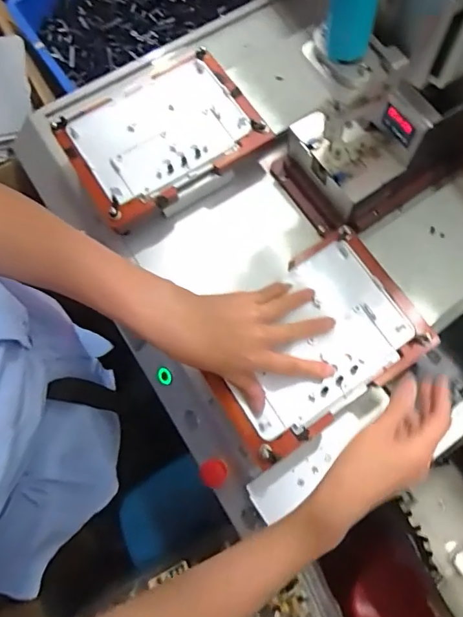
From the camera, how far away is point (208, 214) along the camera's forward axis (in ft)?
1.903

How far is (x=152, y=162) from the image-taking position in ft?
1.760

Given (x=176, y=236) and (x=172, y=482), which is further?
(x=172, y=482)

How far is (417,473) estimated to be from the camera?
1.304 feet

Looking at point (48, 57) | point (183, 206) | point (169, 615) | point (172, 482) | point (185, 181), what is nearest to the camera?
point (169, 615)

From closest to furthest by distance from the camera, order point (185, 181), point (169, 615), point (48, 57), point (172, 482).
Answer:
point (169, 615) → point (185, 181) → point (48, 57) → point (172, 482)

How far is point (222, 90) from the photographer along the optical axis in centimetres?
54.8

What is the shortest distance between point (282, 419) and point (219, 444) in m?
0.099

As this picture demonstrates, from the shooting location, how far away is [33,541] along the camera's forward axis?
1.583ft

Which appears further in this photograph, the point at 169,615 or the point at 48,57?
the point at 48,57

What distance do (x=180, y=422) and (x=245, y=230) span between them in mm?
241

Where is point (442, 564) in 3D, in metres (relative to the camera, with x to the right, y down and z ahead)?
(0.257, 0.308, 0.561)

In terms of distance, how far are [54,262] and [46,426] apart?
0.533ft

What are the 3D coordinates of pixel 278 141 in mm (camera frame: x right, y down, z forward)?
(62, -220, 582)

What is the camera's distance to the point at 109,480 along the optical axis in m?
0.572

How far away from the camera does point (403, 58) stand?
13.25 inches

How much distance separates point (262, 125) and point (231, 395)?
31.1cm

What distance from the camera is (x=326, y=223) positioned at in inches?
21.49

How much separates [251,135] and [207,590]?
1.486ft

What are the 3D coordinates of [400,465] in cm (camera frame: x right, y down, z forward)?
(14.7, 13.5, 39.8)

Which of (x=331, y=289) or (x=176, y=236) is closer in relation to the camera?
(x=331, y=289)

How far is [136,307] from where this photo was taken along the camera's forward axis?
0.396 meters

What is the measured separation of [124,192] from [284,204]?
0.193 m
